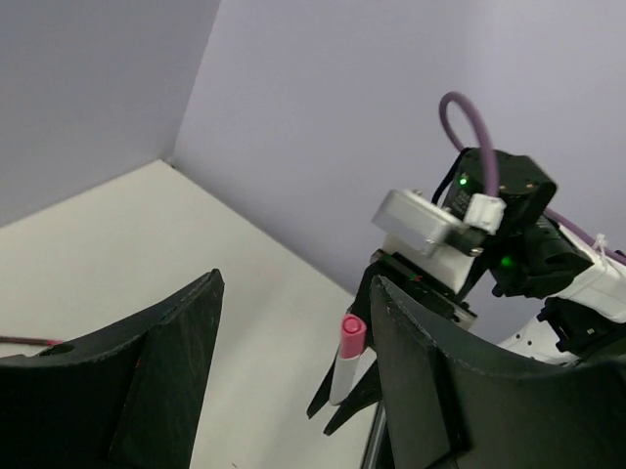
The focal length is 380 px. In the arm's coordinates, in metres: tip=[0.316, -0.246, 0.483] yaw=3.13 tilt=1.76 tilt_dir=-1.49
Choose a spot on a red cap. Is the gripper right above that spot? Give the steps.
Red cap: at (353, 326)
Spot straight below the gripper: below the image
Offset right in the image ≈ 0.045 m
Offset up in the image ≈ 0.015 m
Image right, in the arm's axes = (cos(yaw), sin(yaw)) = (cos(3.13), sin(3.13)) = (-1.000, 0.012)
Image up, in the arm's axes = (-sin(yaw), cos(yaw)) = (-0.012, -1.000)
Move = offset right × image right + offset up × image up = 0.045 × (-1.000, 0.012) + 0.015 × (-0.012, -1.000) = (-0.045, -0.014) m
Goal = tip + move = (0.316, -0.246) + (-0.045, -0.014) = (0.271, -0.260) m
Length of the move = √((-0.045)² + (-0.014)²) = 0.047 m
Lined up (within 0.02 m)? 0.047 ≥ 0.02, so no
